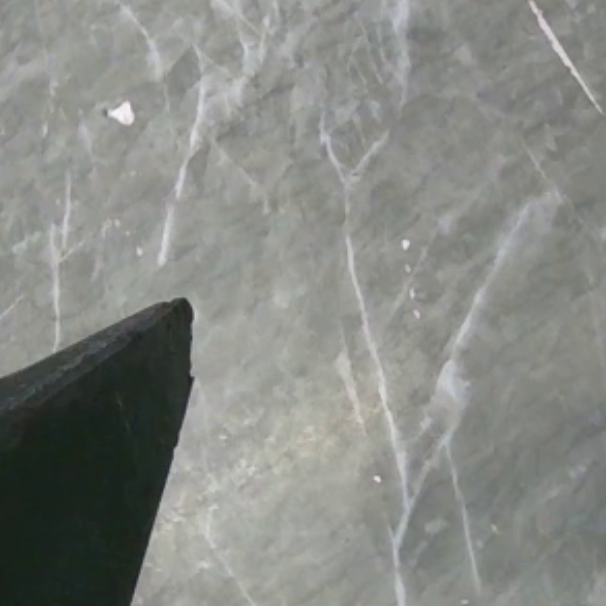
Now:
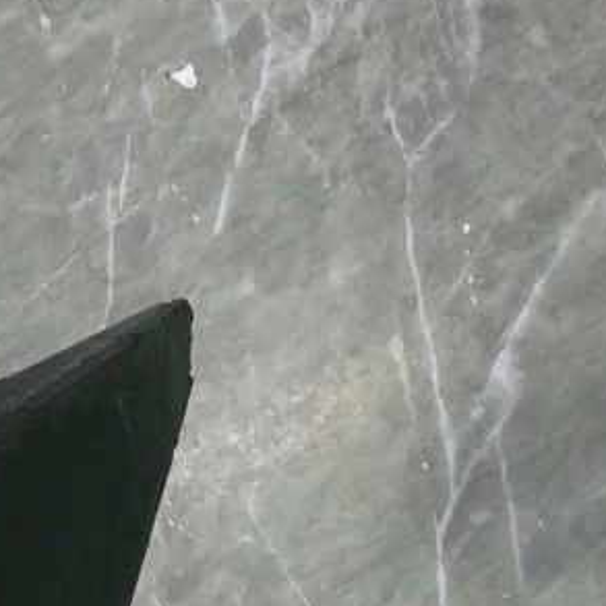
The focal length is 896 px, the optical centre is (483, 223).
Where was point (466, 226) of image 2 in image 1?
[405, 242]
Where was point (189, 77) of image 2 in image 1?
[126, 114]
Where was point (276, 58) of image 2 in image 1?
[211, 91]
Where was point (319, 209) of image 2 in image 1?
[261, 235]
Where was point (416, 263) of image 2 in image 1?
[358, 282]
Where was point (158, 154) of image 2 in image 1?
[99, 190]
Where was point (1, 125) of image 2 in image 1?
out of view
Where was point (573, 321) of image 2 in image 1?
[515, 328]
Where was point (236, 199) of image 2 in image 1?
[178, 230]
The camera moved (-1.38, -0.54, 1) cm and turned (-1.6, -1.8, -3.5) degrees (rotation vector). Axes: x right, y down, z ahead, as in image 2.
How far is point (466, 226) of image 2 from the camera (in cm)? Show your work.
Same point in image 1: (405, 242)
Lens distortion: small
With the camera's turn undone = (405, 242) rotated by (1.6, 1.8, 3.5) degrees = (433, 213)
Disparity in x = 433 - 466 = -33 px
Pixels from centre = 433 - 483 = -50 px
Depth = (focal length * move right - pixels from centre * move ahead) / disparity = (896 * (-1.38) - (-50) * 1) / (-33) = (-1236.48 - (-50)) / (-33) = -1186.48 / (-33) = 36.0 cm
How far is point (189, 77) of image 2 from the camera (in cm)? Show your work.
Same point in image 1: (126, 114)
Lens distortion: small
With the camera's turn undone = (126, 114) rotated by (1.6, 1.8, 3.5) degrees = (165, 69)
Disparity in x = 165 - 189 = -24 px
Pixels from centre = 165 - 483 = -318 px
Depth = (focal length * move right - pixels from centre * move ahead) / disparity = (896 * (-1.38) - (-318) * 1) / (-24) = (-1236.48 - (-318)) / (-24) = -918.48 / (-24) = 38.3 cm
